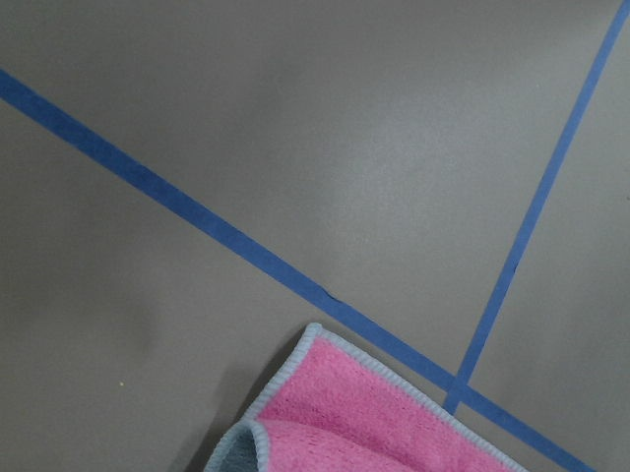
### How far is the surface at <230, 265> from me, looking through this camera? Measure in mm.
216 millimetres

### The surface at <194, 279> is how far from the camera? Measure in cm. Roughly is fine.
21 centimetres

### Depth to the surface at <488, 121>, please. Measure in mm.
282 millimetres

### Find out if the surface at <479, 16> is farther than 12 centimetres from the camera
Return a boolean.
true

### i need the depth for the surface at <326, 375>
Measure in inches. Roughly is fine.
9 inches

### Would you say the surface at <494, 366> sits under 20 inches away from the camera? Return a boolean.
true

